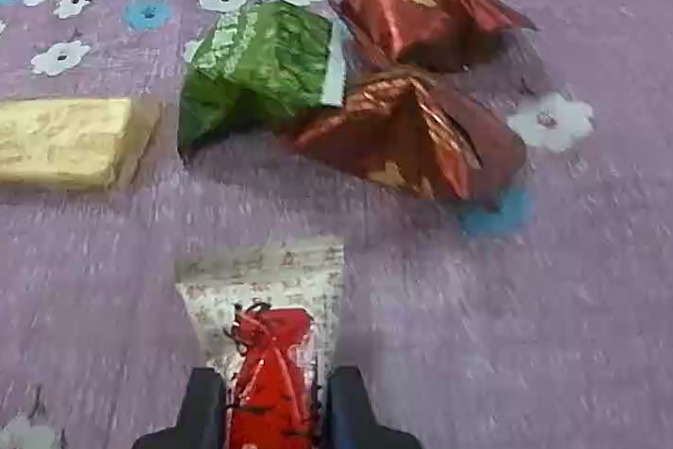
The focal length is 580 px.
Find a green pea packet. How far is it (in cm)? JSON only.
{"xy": [271, 61], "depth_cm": 14.9}
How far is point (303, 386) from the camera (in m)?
0.111
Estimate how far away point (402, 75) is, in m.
0.139
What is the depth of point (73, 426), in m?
0.133
